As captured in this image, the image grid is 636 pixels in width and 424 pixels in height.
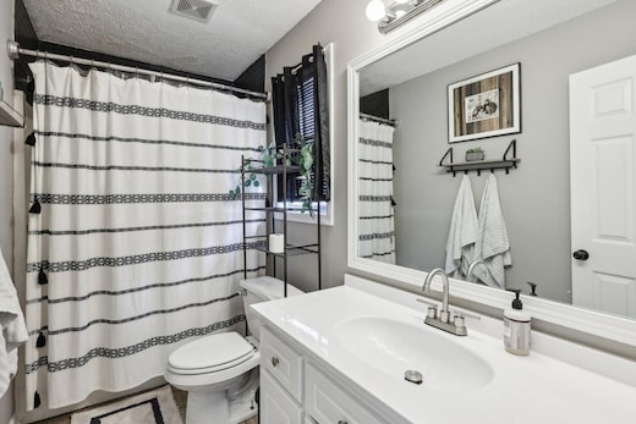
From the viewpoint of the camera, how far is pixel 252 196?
2.28 metres

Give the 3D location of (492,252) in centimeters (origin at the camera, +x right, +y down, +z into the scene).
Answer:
(59, 13, 107)

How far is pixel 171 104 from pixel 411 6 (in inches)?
58.8

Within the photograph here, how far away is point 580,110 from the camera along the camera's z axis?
2.82 feet

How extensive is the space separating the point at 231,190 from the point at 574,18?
1.90 m

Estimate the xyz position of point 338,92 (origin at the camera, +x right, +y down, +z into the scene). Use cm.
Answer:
(11, -64, 165)

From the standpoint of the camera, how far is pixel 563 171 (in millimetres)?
897

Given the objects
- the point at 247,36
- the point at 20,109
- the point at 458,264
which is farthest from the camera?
the point at 247,36

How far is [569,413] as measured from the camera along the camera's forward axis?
657mm

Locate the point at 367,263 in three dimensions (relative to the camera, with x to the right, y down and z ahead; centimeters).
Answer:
(24, 24, 151)

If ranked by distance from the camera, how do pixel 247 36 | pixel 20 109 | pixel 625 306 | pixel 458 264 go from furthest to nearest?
pixel 247 36 → pixel 20 109 → pixel 458 264 → pixel 625 306

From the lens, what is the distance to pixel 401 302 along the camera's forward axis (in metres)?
1.31

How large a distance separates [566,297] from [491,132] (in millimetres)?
548

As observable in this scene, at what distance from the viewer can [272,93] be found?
7.29 ft

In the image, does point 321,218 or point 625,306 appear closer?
point 625,306

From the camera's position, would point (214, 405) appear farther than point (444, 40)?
Yes

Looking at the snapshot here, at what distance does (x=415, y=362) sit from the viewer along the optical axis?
1067 mm

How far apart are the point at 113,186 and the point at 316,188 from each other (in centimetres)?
118

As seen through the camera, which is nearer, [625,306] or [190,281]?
[625,306]

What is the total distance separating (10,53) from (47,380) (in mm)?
1728

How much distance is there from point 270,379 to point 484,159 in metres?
1.10

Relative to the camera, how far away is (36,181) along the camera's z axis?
1.59m

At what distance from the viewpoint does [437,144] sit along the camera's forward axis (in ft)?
4.07
